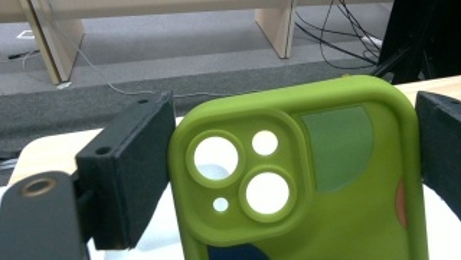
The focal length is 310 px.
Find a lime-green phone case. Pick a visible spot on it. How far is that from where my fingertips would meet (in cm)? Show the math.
Where the fingertips would meet: pixel (293, 107), depth ≈ 11.4 cm
Lime-green phone case: pixel (294, 162), depth ≈ 8.8 cm
Forward = object depth − fingertip depth = 8.8 − 11.4 = -2.6 cm
Right of the fingertips ≈ -0.2 cm
Down from the fingertips ≈ 1.4 cm
Distance = √(forward² + right² + down²) = √((-2.6)² + (-0.2)² + 1.4²) = 3.0 cm
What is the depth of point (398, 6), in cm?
133.3
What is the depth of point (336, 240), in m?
0.09
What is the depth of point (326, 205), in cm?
9.1
